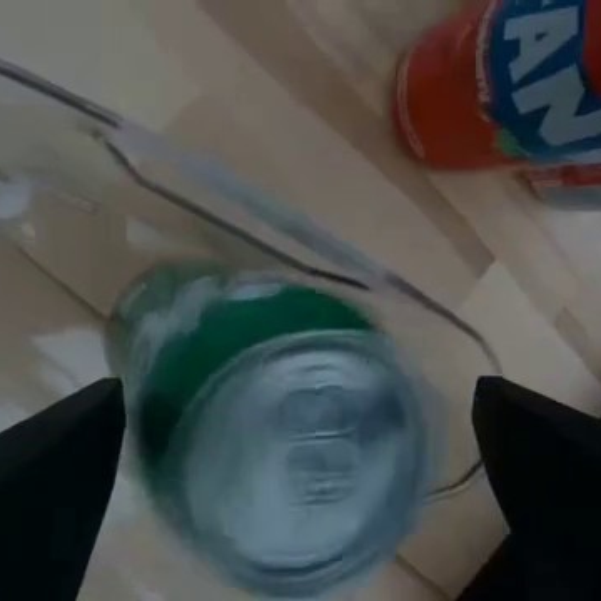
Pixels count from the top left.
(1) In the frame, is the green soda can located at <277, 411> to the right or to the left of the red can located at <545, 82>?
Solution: left
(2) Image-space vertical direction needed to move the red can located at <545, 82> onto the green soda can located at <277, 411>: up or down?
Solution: down
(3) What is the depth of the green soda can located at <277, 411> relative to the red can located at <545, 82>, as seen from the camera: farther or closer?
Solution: closer
